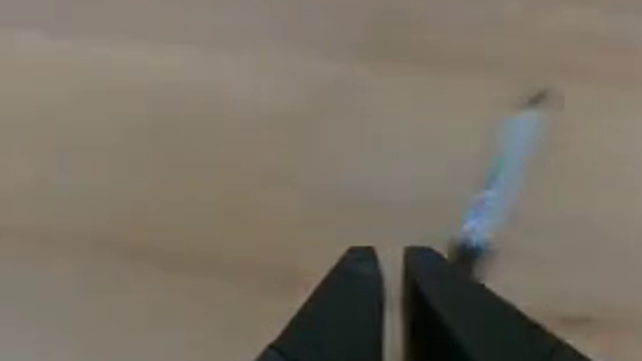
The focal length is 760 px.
Depth reading at the thin brush at pixel (497, 186)?
=> About 16.1 cm.
Where along the depth axis is the spot at (329, 3), counting from the camera?
=> About 15.7 cm.
Estimate depth: the spot at (448, 198).
=> About 16.3 cm.
How far is the spot at (10, 289) from me, looking through this camera?
=> About 17.3 cm.
